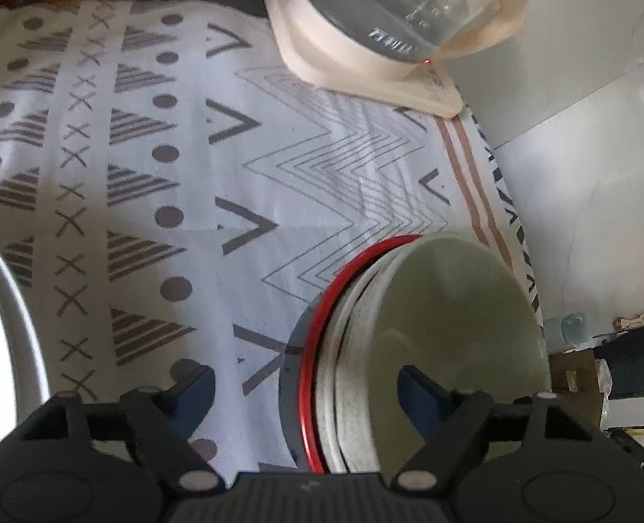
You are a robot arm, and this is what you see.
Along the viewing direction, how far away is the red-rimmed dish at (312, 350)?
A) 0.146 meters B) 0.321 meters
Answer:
A
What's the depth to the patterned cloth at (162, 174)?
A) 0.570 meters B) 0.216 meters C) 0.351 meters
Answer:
B
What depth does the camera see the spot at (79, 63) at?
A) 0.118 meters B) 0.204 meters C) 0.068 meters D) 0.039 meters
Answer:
B
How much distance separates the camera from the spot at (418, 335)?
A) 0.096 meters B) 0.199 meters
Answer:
B
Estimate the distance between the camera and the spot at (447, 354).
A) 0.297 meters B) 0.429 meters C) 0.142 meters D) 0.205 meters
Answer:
D
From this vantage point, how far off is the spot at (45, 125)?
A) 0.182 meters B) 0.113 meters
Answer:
A
